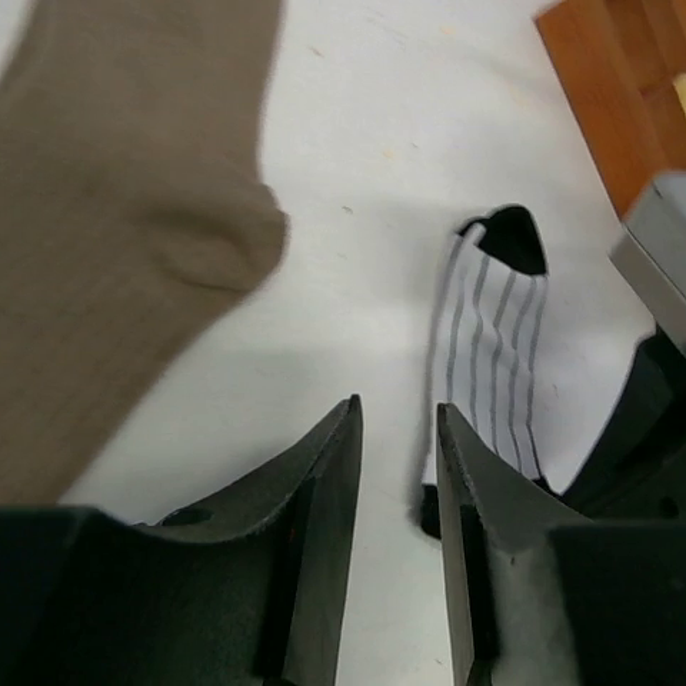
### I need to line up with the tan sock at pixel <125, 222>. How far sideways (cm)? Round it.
left 9

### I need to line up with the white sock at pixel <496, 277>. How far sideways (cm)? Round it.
right 5

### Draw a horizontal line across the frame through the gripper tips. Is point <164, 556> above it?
no

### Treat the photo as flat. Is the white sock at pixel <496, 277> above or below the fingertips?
above

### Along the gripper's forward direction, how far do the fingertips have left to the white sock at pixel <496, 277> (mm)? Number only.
153

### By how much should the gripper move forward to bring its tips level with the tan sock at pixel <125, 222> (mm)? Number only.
60

